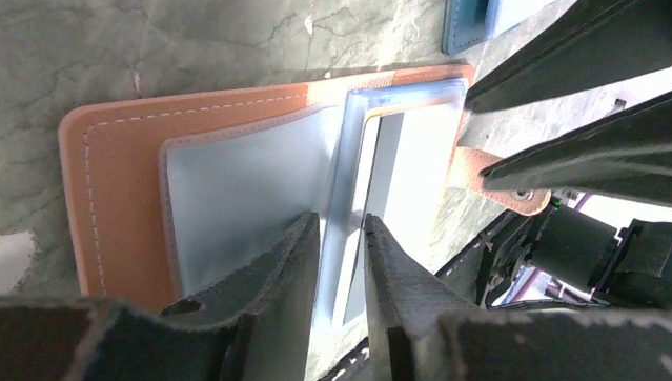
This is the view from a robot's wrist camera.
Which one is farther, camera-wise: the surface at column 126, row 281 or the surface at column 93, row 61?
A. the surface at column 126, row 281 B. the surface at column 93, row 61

A.

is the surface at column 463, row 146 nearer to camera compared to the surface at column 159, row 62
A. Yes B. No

B.

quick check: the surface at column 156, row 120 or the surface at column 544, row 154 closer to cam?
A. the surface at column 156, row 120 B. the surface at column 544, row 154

A.

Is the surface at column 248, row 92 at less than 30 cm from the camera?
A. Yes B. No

A.

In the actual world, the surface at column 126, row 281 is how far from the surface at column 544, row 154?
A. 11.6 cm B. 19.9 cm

A.

